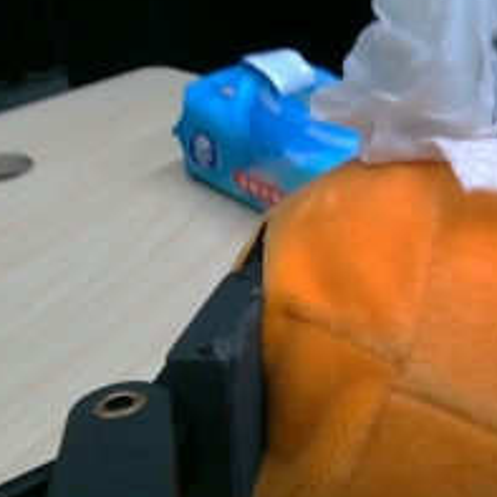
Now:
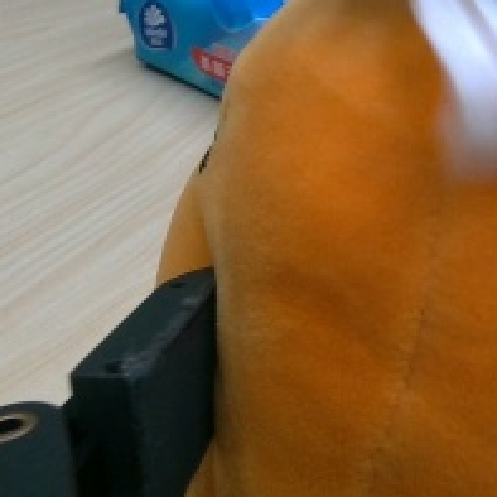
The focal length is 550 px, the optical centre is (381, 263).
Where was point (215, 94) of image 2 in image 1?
[252, 204]
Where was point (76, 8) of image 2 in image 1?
[134, 122]
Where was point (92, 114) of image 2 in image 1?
[150, 225]
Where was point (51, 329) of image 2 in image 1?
hidden
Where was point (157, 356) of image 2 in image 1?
on the gripper
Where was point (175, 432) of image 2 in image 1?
on the gripper
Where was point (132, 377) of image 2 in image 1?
on the gripper
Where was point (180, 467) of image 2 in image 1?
on the gripper
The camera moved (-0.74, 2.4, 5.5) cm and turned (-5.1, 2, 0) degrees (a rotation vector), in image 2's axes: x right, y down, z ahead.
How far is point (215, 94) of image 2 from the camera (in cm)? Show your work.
In image 1: (252, 204)
Lens distortion: small
Without the rotation = (252, 204) rotated by (5.1, -2, 0) degrees = (230, 153)
Shift in y = 153 - 94 = 59 px
Pixels from centre = 153 - 263 = -110 px
Depth = (focal length * move down - pixels from centre * move ahead) / shift = (550 * 2.4 - (-110) * 5.5) / 59 = (1320 - (-605)) / 59 = 1925 / 59 = 32.6 cm
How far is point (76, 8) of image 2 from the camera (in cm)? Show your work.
In image 1: (134, 122)
Lens distortion: small
Without the rotation = (134, 122) rotated by (5.1, -2, 0) degrees = (103, 66)
Shift in y = 66 - 8 = 58 px
Pixels from centre = 66 - 263 = -197 px
Depth = (focal length * move down - pixels from centre * move ahead) / shift = (550 * 2.4 - (-197) * 5.5) / 58 = (1320 - (-1083.5)) / 58 = 2403.5 / 58 = 41.4 cm
